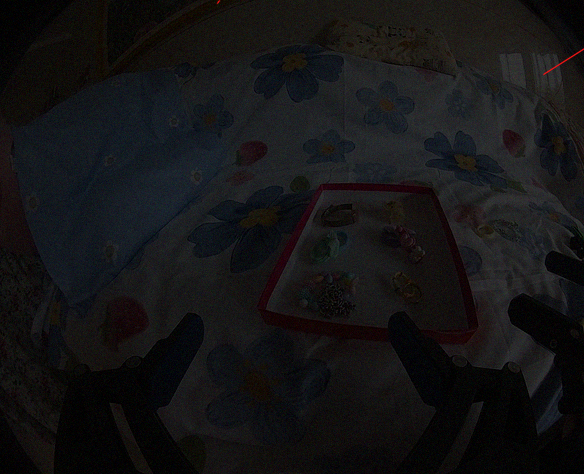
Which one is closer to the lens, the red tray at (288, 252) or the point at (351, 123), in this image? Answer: red tray at (288, 252)
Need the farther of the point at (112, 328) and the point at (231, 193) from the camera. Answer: point at (231, 193)
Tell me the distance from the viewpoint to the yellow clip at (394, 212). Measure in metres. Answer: 0.319
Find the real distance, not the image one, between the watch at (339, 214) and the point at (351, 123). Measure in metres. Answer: 0.376
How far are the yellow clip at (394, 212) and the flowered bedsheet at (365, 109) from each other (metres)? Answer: 0.406
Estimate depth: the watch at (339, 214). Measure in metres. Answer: 0.365
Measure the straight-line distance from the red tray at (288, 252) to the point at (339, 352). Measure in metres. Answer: 0.141
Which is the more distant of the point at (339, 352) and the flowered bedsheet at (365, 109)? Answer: flowered bedsheet at (365, 109)
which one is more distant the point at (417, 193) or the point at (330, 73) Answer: point at (330, 73)
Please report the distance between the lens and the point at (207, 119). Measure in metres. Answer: 0.639
